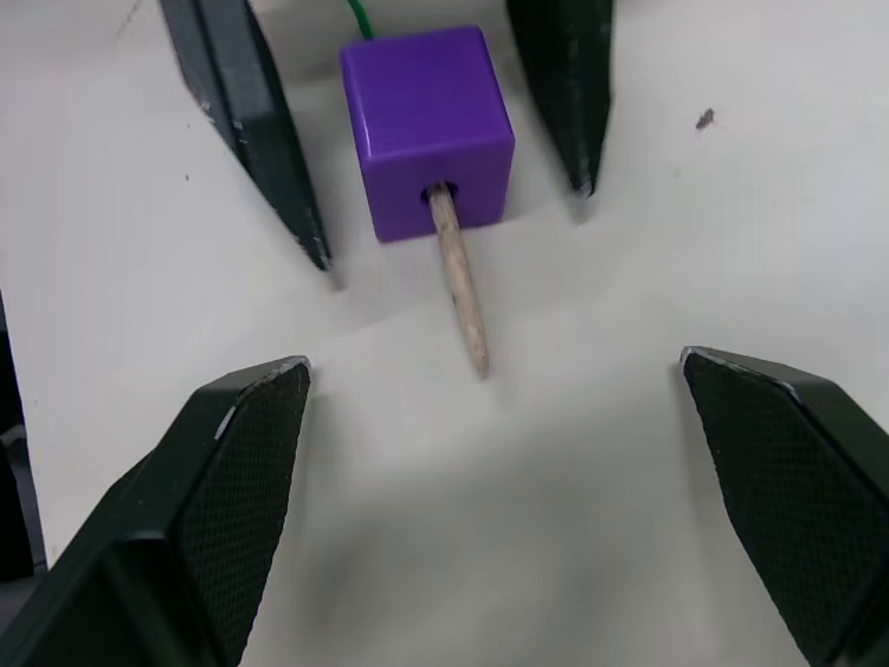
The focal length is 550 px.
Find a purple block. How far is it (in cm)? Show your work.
Location: (431, 121)
Edges: (357, 146), (507, 117)
Span in pixels = √((507 - 357)² + (146 - 117)²) = 153 px
Physical span ≈ 2.8 cm
Depth = focal length · physical span / span in pixels = 550 · 2.8 / 153 = 10.1 cm
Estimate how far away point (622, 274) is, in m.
0.12
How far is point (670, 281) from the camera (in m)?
0.12
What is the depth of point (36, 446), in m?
0.10
